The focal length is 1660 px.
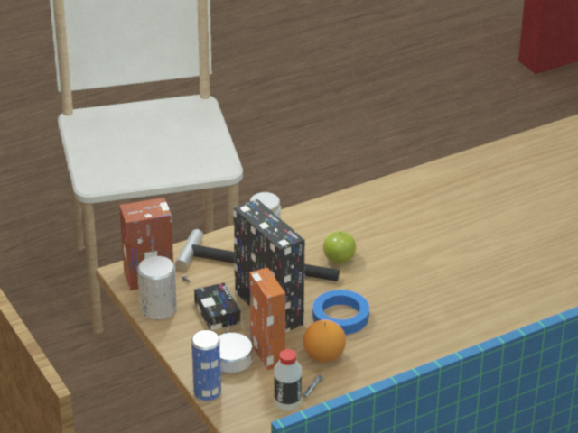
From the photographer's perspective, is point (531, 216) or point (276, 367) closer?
point (276, 367)

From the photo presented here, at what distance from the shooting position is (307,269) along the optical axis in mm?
3408

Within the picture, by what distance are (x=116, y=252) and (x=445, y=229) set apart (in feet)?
4.853

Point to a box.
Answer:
(267, 317)

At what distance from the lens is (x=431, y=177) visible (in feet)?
12.200

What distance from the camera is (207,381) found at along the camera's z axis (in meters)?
3.082

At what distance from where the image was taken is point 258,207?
3.256m

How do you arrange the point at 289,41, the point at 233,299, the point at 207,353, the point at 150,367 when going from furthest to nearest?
the point at 289,41
the point at 150,367
the point at 233,299
the point at 207,353

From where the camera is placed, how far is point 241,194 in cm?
501.5

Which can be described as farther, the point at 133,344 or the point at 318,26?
the point at 318,26

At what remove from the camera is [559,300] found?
336.5 cm

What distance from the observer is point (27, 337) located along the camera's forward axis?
2.721 m

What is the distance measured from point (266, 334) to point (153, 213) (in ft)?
1.195

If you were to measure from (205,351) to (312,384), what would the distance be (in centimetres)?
23.2

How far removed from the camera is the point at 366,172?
5.112 metres

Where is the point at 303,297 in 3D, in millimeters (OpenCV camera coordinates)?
(29, 158, 3257)

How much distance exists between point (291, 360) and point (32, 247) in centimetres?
191.3

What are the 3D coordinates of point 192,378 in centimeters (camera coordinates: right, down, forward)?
(-18.0, 30.4, 311.1)
